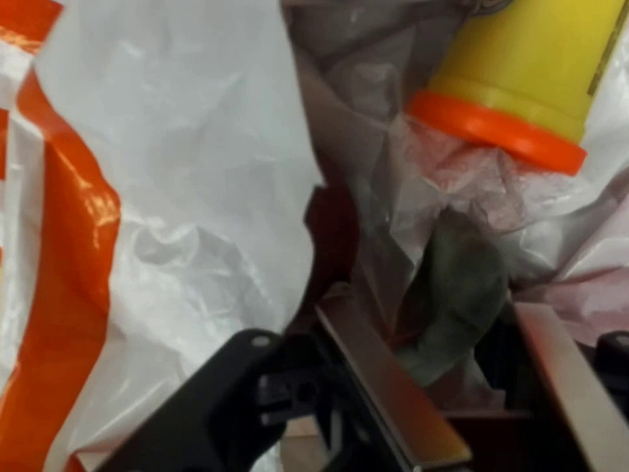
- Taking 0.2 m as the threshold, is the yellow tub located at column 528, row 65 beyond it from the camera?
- no
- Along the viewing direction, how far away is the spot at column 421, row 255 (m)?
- around 0.138 m
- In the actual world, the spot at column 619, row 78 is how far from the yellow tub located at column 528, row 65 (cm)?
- around 4.9 cm
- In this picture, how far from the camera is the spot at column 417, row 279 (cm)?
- around 14.0 cm
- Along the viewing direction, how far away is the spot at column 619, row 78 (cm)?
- around 14.5 cm
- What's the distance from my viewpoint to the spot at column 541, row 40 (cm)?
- around 11.7 cm
